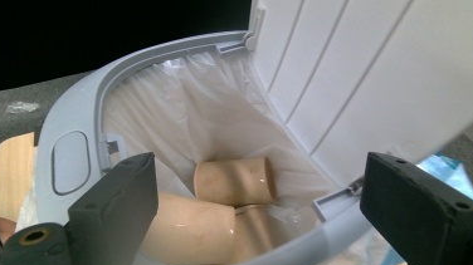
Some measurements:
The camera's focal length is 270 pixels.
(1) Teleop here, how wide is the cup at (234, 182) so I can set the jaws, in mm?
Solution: It measures about 54 millimeters.
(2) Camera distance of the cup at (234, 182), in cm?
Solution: It's roughly 31.1 centimeters from the lens.
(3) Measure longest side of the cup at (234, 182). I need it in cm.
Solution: Roughly 9.1 centimeters.
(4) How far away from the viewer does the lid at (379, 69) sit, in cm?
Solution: Its depth is about 13.1 centimeters.
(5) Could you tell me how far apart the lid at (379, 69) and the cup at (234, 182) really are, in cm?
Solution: Somewhere around 20.7 centimeters.
